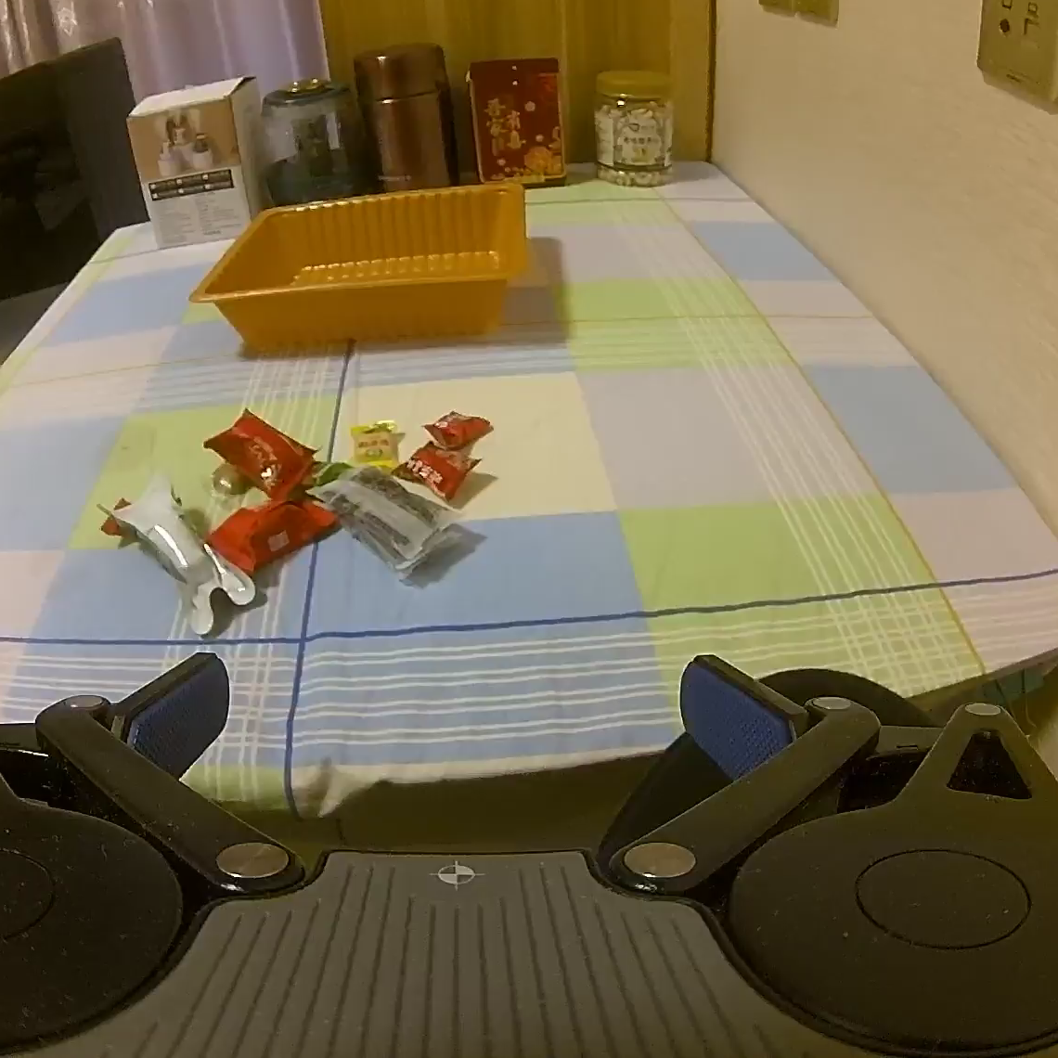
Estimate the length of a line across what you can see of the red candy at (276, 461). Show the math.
Actual size ≈ 5.7 cm
Edge pixels: (231, 426), (302, 482)
Size in pixels = √((302 − 231)² + (482 − 426)²) = 90 px
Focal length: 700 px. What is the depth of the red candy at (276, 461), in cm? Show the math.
Distance from the camera = focal length × actual size / size in pixels = 700 × 5.7 / 90 = 44.3 cm
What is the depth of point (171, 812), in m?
0.064
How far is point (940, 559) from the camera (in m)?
0.336
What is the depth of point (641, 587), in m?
0.351
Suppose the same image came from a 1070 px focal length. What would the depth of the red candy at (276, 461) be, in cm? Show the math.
Distance from the camera = focal length × actual size / size in pixels = 1070 × 5.7 / 90 = 67.8 cm
